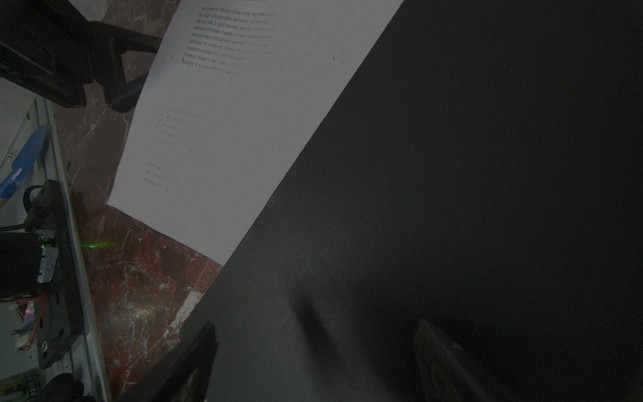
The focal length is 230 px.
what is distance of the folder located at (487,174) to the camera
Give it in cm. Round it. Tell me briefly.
Approximately 9 cm.

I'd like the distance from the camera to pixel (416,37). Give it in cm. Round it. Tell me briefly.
The camera is 11 cm from pixel (416,37).

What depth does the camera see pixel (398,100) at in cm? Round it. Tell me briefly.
About 11 cm from the camera.

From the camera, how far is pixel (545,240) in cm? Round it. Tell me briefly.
Roughly 8 cm.

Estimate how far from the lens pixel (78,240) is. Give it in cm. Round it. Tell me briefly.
About 25 cm from the camera.

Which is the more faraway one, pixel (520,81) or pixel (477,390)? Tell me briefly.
Pixel (520,81) lies farther out.

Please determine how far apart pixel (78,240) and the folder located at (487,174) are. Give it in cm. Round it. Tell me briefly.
Around 37 cm, point to point.

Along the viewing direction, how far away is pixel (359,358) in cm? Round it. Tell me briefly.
10 cm.

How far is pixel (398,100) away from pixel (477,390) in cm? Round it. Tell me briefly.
Somewhere around 11 cm.

